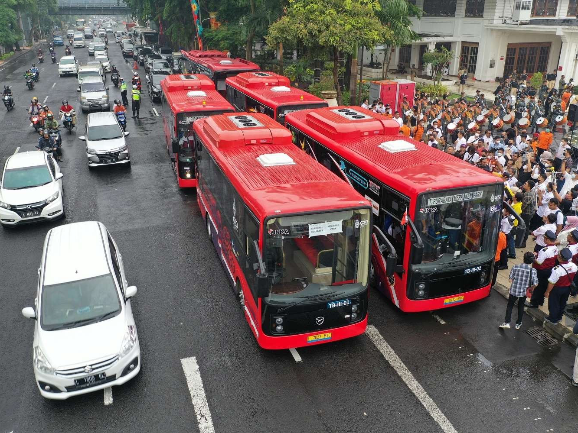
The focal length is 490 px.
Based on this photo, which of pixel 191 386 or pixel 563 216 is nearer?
pixel 191 386

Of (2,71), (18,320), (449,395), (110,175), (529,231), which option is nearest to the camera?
(449,395)

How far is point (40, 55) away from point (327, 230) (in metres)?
59.9

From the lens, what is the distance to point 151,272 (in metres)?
11.8

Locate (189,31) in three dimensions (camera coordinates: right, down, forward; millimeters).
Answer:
(-9857, -18266, 48713)

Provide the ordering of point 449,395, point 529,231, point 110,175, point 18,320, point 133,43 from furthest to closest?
point 133,43 > point 110,175 > point 529,231 > point 18,320 > point 449,395

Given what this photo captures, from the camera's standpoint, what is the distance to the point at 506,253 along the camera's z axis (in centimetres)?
1141

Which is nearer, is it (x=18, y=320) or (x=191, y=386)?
(x=191, y=386)

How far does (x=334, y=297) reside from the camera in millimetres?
8316

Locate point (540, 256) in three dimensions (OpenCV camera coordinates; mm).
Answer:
(4706, 741, 9308)

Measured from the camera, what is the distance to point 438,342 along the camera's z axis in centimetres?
931

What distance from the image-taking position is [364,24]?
22.3m

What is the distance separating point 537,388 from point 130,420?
6.51 metres

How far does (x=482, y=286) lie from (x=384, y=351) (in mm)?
2503

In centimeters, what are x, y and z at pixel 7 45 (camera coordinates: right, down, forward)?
(-3714, -2263, 6475)

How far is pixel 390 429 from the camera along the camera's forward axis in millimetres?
7338

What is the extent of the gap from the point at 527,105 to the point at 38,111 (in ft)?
75.3

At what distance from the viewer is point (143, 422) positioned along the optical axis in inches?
294

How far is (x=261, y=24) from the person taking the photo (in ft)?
102

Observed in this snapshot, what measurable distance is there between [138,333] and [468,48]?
122 ft

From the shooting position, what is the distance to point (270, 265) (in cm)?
796

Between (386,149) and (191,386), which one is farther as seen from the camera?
(386,149)

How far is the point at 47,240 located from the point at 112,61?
52.9 meters
